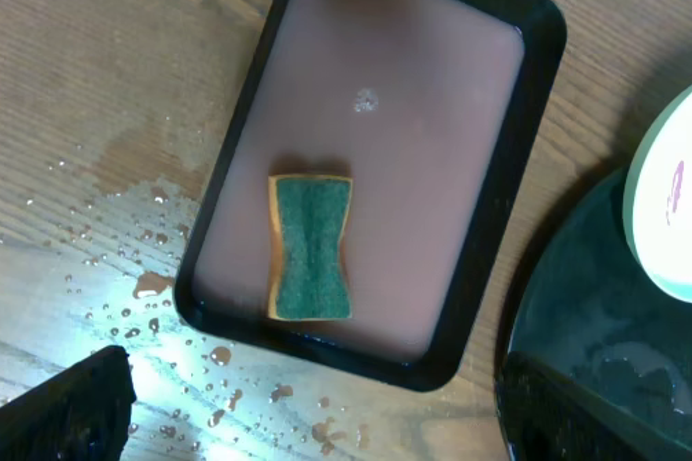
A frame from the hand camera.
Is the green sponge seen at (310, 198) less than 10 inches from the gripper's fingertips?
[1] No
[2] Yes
[2]
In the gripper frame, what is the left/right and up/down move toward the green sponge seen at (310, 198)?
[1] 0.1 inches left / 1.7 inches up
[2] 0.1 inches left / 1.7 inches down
[2]
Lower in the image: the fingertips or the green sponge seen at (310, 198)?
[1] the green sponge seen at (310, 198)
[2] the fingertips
[2]
